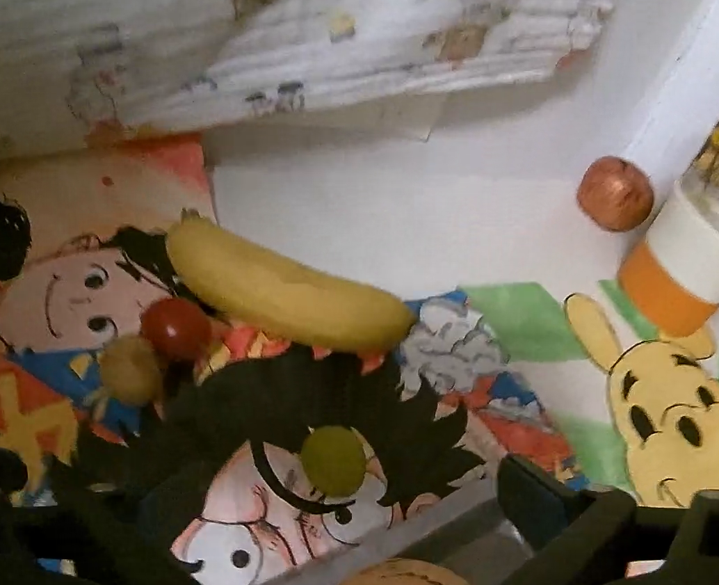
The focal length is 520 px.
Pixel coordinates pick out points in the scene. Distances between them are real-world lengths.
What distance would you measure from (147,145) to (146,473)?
7.80 inches

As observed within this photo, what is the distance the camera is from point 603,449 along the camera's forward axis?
249mm

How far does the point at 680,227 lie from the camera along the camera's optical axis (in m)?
0.300

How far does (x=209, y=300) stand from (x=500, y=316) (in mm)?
163

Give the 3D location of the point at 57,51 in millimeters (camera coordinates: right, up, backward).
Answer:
(-148, 124, -207)

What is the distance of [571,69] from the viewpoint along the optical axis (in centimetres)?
36.0

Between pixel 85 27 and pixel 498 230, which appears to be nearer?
pixel 85 27

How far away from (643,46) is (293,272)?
1.166ft

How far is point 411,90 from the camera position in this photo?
0.301 m

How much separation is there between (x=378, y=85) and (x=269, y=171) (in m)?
0.092

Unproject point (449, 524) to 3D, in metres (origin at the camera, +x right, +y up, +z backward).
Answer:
(0.036, -0.091, -0.190)

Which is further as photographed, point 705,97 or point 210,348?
point 705,97

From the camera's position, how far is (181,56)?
9.54 inches

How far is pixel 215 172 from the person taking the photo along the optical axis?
0.315m

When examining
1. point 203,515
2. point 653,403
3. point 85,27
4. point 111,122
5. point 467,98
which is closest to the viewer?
point 203,515

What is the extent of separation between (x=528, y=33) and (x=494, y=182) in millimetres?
140

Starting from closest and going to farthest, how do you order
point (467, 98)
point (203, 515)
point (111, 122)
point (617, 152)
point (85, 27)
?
point (203, 515), point (85, 27), point (111, 122), point (467, 98), point (617, 152)

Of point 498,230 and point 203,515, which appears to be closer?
point 203,515

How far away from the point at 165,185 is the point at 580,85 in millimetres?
323

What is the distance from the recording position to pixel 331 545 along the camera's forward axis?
0.181 metres

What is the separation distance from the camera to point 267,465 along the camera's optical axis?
0.197m

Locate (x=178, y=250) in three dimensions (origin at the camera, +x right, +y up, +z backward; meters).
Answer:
(-0.087, 0.021, -0.242)

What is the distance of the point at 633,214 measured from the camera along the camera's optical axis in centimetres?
39.0
